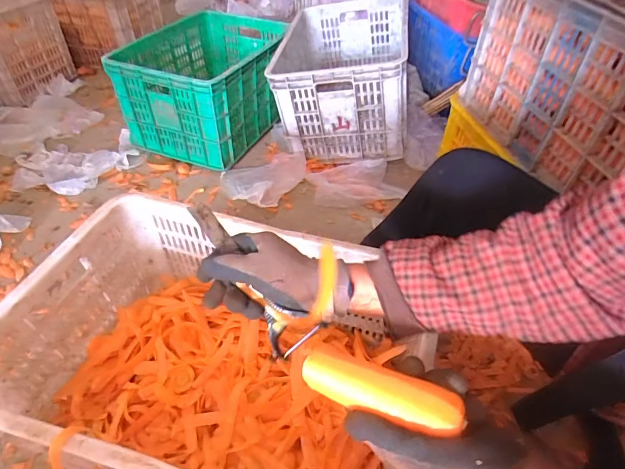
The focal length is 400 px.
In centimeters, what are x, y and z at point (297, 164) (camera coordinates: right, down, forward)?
(-4.0, -19.3, 110.2)

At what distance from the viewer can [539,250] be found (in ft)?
1.03

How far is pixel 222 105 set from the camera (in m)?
1.03

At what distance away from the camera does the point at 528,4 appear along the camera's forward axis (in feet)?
2.13

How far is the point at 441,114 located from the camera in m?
1.19

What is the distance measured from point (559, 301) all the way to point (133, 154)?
45.49 inches

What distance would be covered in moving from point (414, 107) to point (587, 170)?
0.69 meters

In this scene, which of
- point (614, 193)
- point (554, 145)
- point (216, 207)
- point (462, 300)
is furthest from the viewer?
point (216, 207)

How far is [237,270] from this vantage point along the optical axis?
15.12 inches

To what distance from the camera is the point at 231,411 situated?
57.0cm

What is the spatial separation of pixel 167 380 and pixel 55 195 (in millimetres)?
698

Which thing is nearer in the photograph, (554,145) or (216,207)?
(554,145)

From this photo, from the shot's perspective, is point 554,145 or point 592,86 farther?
point 554,145

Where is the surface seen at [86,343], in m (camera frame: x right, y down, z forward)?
(-0.364, 0.176, 0.638)

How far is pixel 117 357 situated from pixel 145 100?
0.72 metres

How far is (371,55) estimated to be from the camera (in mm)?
1380

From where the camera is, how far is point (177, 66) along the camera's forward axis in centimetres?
132.3

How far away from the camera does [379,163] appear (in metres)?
1.04

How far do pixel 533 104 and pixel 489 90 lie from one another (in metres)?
0.12

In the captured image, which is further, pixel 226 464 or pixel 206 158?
pixel 206 158

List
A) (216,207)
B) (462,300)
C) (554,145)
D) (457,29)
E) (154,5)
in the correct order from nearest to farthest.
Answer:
(462,300) → (554,145) → (216,207) → (457,29) → (154,5)

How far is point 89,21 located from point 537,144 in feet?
5.29

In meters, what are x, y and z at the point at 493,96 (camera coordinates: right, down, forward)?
(0.349, -0.267, 0.770)
